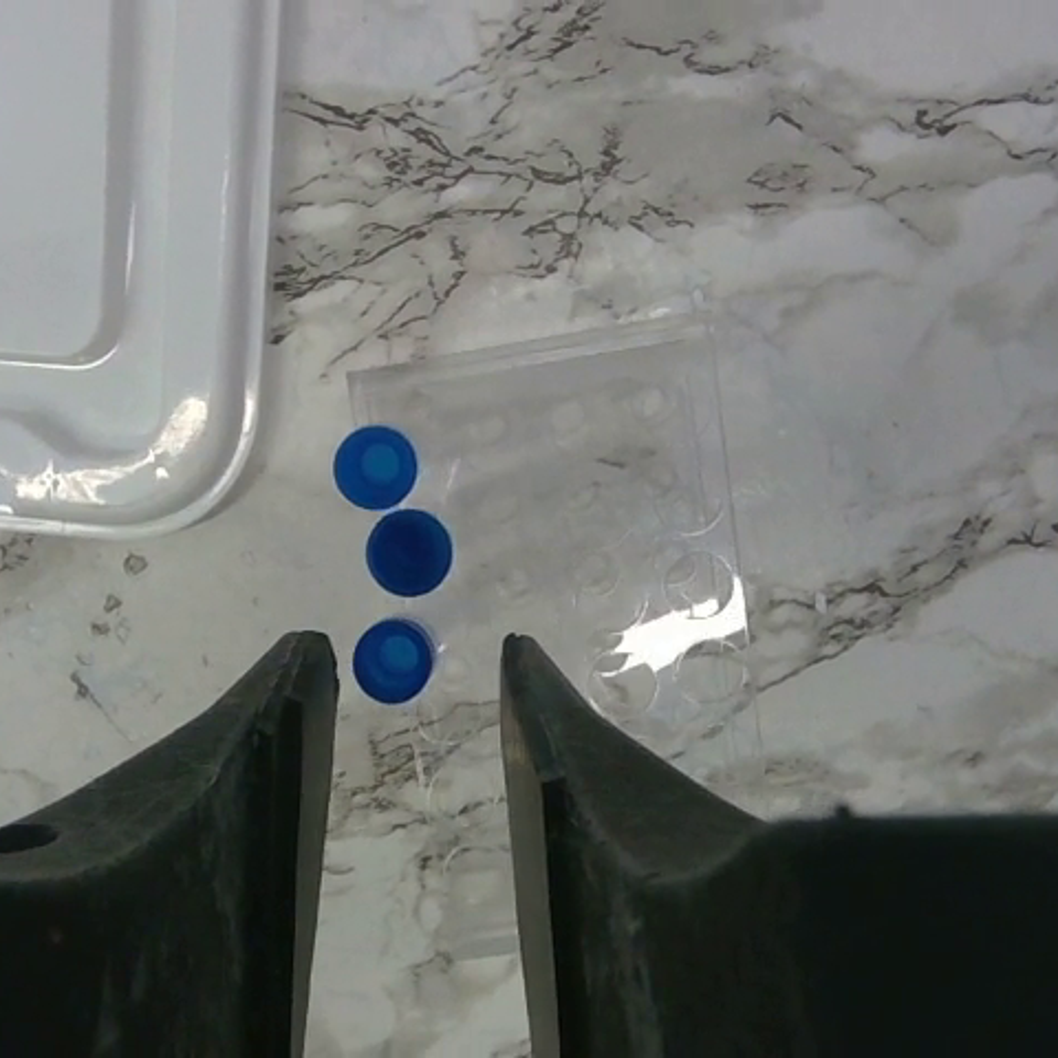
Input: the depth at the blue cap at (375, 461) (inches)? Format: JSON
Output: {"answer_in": 5.8}
